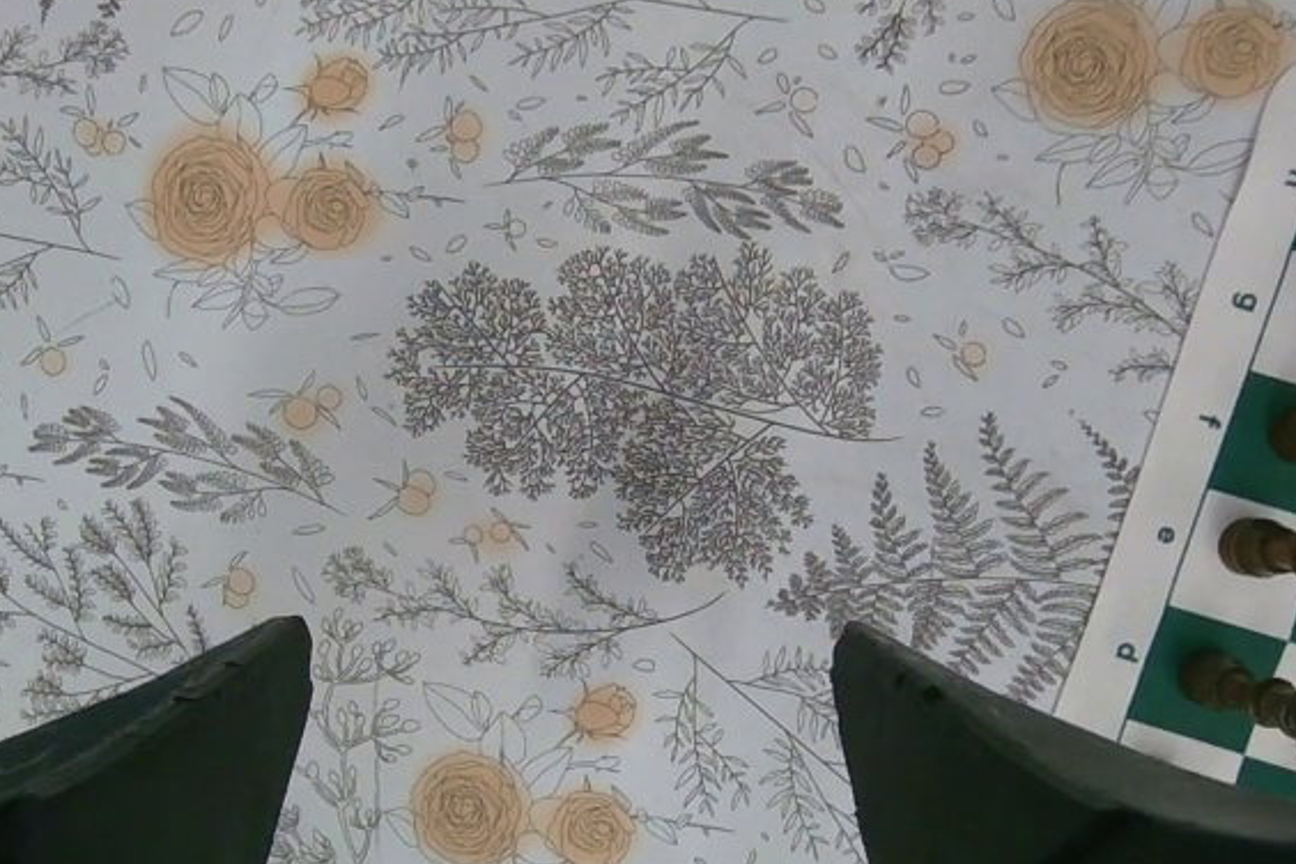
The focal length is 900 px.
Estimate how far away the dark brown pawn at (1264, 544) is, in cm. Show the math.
True size: about 1.7 cm
Endpoints: (1262, 576), (1267, 519)
Size in pixels = sqrt((1267 - 1262)^2 + (576 - 519)^2) = 57 px
Distance = focal length * true size / size in pixels = 900 * 1.7 / 57 = 26.8 cm
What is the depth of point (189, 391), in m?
0.299
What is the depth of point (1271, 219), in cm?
26.5
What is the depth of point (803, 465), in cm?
28.2
